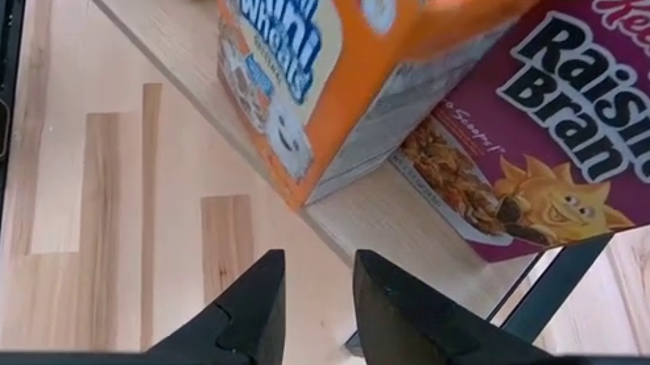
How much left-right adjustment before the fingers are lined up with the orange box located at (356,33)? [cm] 0.5 right
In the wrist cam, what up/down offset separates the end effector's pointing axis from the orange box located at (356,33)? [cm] 5.6 up
